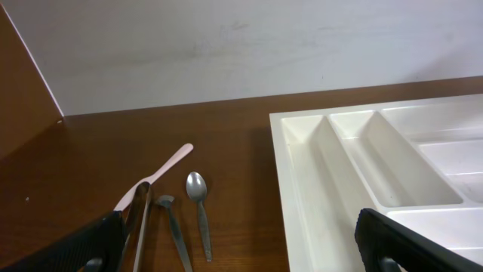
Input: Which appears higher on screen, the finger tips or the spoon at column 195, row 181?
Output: The spoon at column 195, row 181
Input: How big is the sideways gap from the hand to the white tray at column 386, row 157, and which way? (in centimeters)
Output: Right 21 cm
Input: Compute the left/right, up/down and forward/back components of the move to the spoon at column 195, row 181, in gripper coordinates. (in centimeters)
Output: Left 6 cm, then down 13 cm, then forward 20 cm
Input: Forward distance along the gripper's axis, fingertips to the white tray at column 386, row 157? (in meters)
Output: 0.24 m
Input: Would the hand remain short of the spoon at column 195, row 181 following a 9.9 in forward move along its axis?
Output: No
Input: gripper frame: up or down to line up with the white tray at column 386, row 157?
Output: Down
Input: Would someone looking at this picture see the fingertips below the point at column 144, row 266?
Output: No
